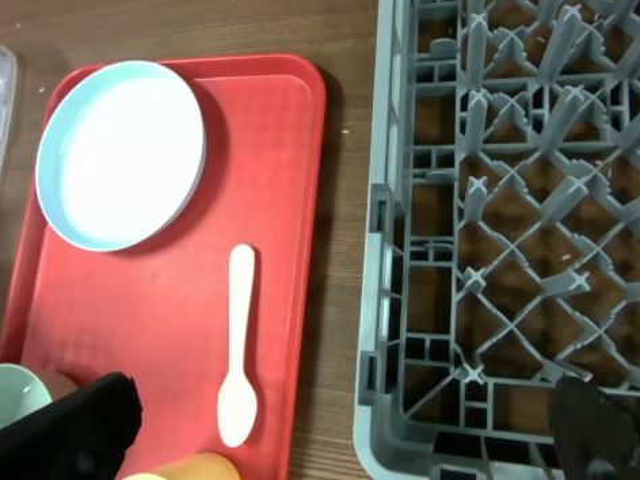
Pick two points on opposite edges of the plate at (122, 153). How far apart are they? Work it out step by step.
Physical size ~ 18.5 cm
Opposite edges: (76, 246), (165, 68)
Apparent size = sqrt((165 - 76)**2 + (246 - 68)**2) = 199 px
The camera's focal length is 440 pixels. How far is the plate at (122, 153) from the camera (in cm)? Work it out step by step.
Distance = focal length * physical size / apparent size = 440 * 18.5 / 199 = 40.9 cm
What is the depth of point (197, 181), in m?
0.387
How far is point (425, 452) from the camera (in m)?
0.261
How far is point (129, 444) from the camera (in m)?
0.094
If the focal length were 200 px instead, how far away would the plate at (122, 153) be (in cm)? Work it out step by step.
Distance = focal length * physical size / apparent size = 200 * 18.5 / 199 = 18.6 cm
